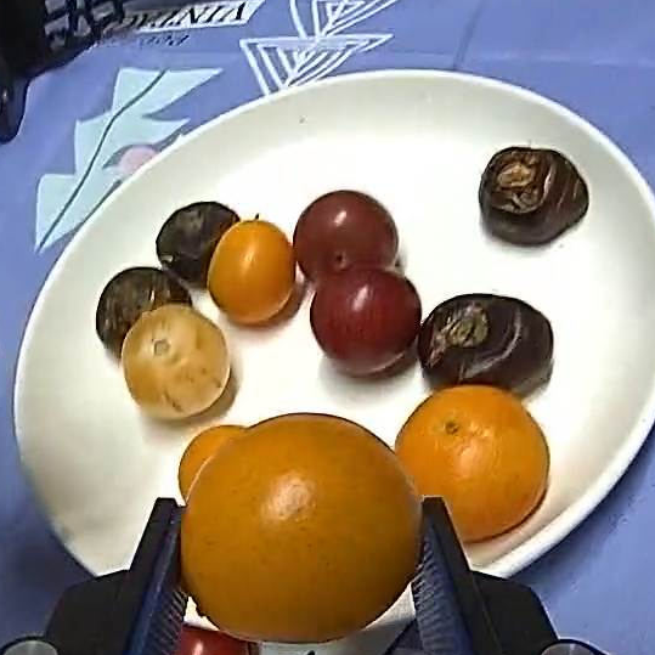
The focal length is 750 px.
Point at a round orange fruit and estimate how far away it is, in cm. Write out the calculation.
Pixel: (253, 263)
Edge pixels: (238, 322), (268, 223)
Size in pixels = √((268 - 238)² + (322 - 223)²) = 103 px
Real size ≈ 4.0 cm
Depth = focal length · real size / size in pixels = 750 · 4.0 / 103 = 29.1 cm
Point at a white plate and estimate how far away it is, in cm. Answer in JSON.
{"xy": [408, 136], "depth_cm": 33.4}
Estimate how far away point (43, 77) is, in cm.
55.0
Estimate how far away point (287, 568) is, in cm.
9.8
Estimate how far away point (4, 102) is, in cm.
49.6
